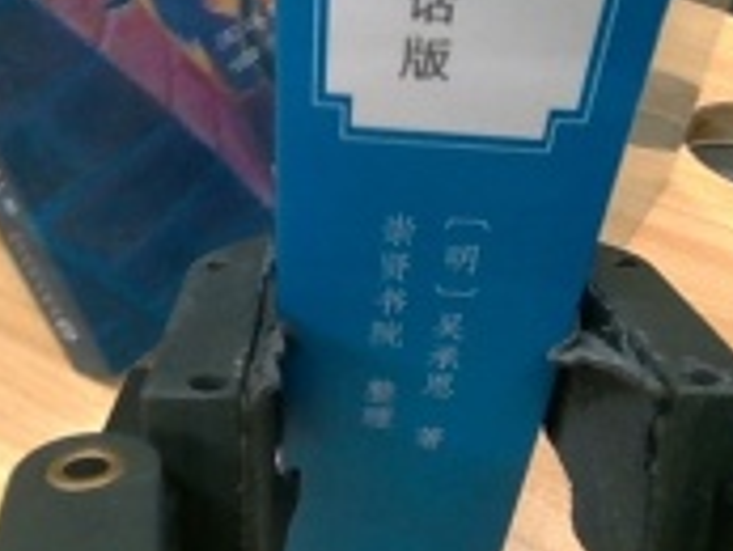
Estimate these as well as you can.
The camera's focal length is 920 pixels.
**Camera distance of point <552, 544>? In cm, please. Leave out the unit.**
18.5

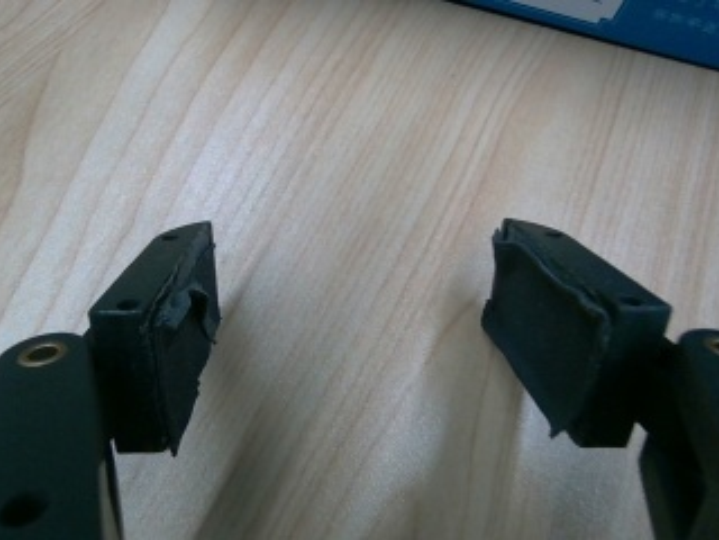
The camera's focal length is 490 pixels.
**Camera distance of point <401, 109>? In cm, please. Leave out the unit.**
13.2

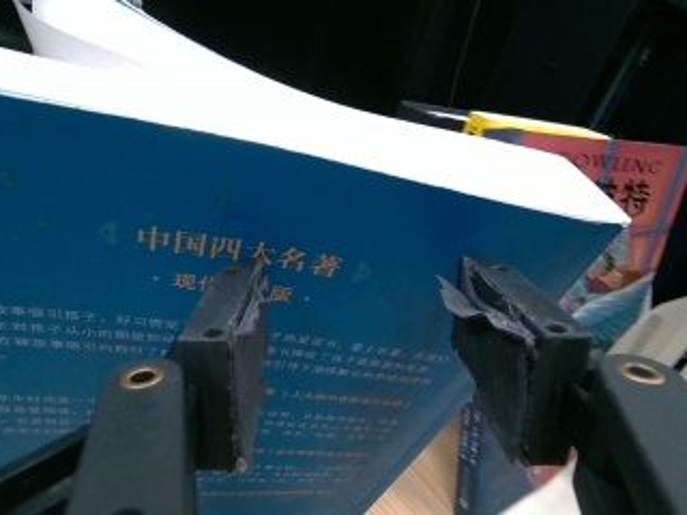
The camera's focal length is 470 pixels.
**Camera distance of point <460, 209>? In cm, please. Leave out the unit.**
11.1

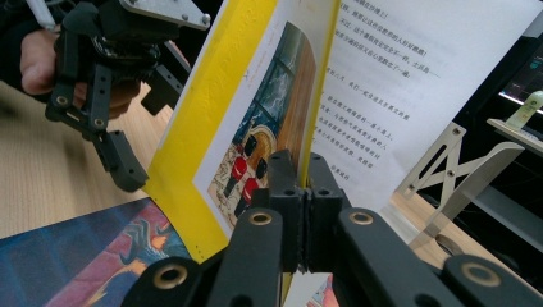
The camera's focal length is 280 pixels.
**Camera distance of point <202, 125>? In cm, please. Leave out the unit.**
19.0

